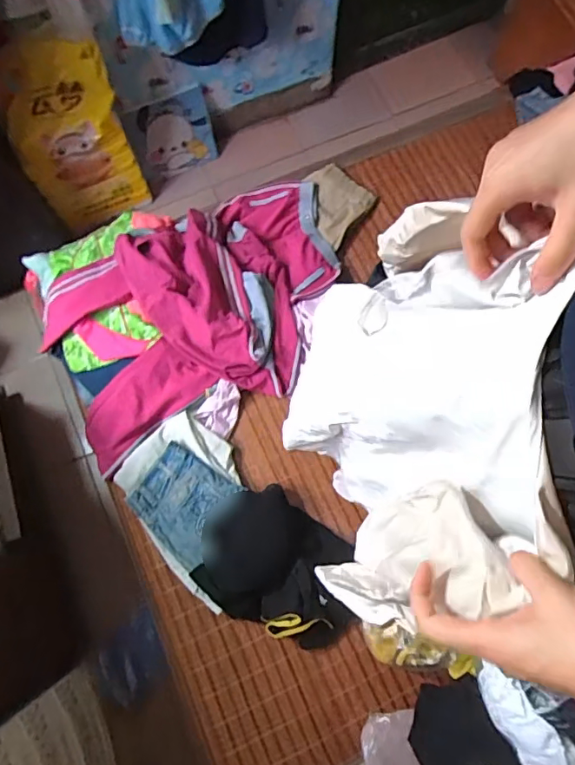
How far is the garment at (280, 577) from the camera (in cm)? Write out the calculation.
Opposite edges: (211, 517), (348, 629)
Physical span ≈ 40.8 cm
Span in pixels = √((348 - 211)² + (629 - 517)²) = 177 px
Focal length ≈ 500 px
Depth = focal length × physical span / span in pixels = 500 × 40.8 / 177 = 115.3 cm
